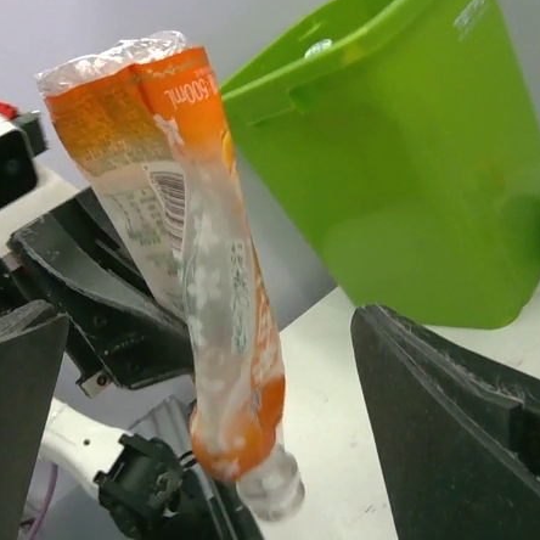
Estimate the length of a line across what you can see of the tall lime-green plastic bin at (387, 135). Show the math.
Actual span ≈ 31.4 cm
Edges: (280, 202), (534, 114)
Apparent span = sqrt((534 - 280)^2 + (202 - 114)^2) = 269 px
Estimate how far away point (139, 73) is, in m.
0.143
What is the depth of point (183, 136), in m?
0.148
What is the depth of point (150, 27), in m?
0.728
